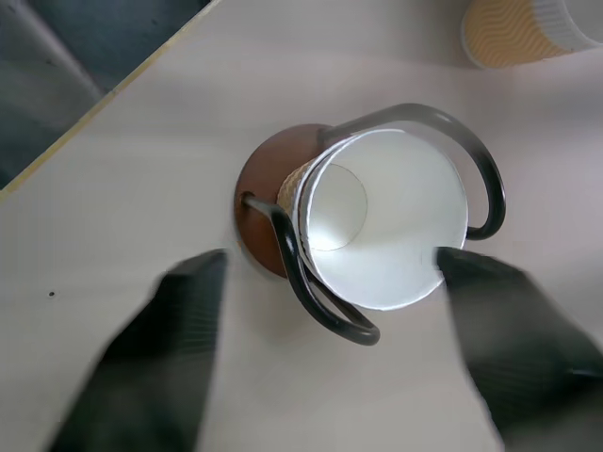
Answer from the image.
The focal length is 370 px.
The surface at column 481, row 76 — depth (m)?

Looks like 0.279 meters.

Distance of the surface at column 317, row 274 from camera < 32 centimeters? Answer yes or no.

yes

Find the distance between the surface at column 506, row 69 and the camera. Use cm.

I'd estimate 28.4 centimeters.

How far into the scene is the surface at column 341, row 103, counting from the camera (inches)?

9.9 inches, roughly.

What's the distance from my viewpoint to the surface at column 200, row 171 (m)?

Roughly 0.231 meters.

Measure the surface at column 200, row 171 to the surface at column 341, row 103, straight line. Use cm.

Around 10.5 centimeters, point to point.

